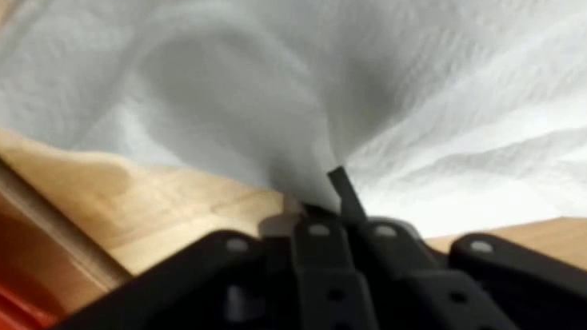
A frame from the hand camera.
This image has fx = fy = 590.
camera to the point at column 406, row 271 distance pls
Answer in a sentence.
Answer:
In this image, the depth of the point at column 406, row 271 is roughly 112 mm.
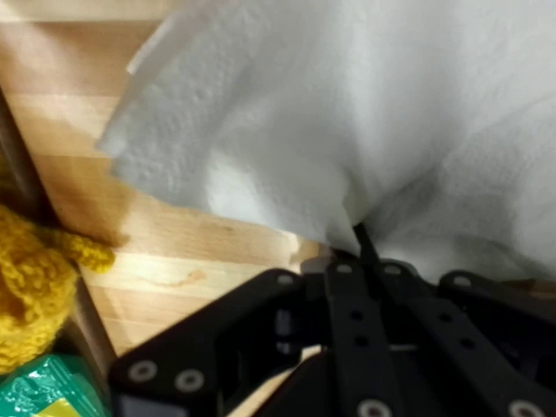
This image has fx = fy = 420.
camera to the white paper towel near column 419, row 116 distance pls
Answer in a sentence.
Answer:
In this image, the depth of the white paper towel near column 419, row 116 is roughly 135 mm.
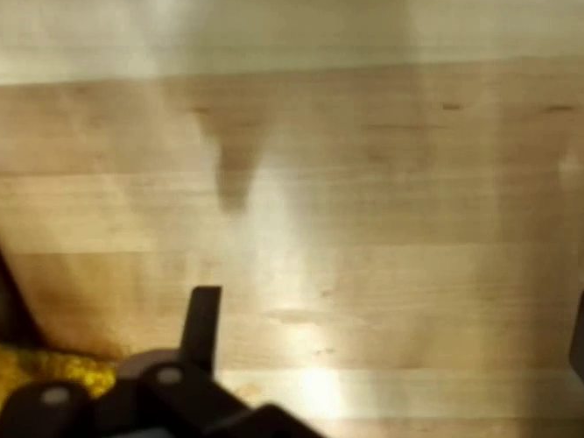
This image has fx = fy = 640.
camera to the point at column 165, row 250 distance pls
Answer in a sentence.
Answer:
In this image, the depth of the point at column 165, row 250 is roughly 182 mm.
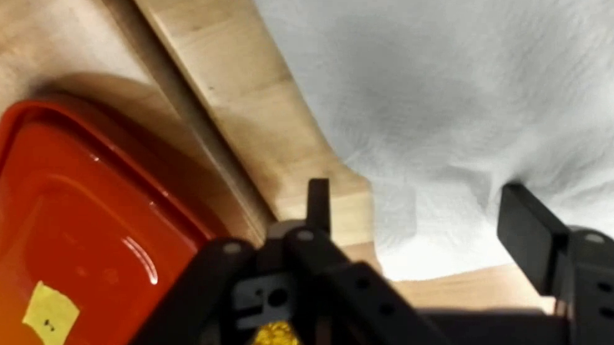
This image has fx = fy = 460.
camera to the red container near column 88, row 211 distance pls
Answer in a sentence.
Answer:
In this image, the depth of the red container near column 88, row 211 is roughly 185 mm.
